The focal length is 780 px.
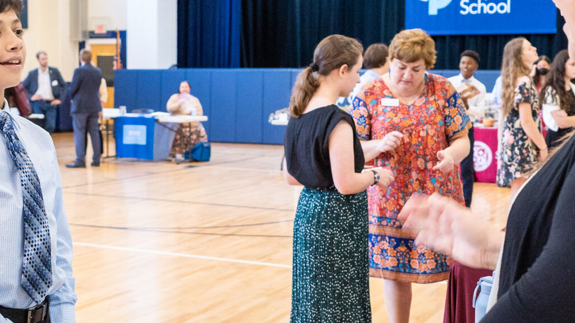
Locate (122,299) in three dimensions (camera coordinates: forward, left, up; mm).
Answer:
(4815, 1015, -849)

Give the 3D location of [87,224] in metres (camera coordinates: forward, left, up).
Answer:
(7.17, 1.84, -0.58)

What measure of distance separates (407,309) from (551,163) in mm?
2919

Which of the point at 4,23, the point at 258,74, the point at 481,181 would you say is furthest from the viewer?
the point at 258,74

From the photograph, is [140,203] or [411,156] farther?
[140,203]

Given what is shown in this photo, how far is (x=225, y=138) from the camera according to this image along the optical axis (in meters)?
16.0

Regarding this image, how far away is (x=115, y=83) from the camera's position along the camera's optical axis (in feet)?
54.4

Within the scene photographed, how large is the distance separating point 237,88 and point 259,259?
10118 mm

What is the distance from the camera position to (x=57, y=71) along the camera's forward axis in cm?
1486

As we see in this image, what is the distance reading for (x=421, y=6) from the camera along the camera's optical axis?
15.9m

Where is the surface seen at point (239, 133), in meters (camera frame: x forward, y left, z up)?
(15.81, 0.97, 0.56)

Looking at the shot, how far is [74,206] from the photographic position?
820cm

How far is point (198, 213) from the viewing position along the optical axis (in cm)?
775

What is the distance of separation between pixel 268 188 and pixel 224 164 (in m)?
2.67

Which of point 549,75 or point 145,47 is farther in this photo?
point 145,47

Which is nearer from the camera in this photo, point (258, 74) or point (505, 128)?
point (505, 128)

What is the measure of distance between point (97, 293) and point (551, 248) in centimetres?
444

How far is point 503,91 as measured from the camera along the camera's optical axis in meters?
6.00

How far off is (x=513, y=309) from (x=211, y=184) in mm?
9072

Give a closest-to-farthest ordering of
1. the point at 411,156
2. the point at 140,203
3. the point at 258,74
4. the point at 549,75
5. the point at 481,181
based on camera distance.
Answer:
the point at 411,156, the point at 549,75, the point at 140,203, the point at 481,181, the point at 258,74

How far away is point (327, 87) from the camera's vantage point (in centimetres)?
323

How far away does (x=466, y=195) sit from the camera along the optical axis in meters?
6.52

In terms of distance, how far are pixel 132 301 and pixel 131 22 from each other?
496 inches
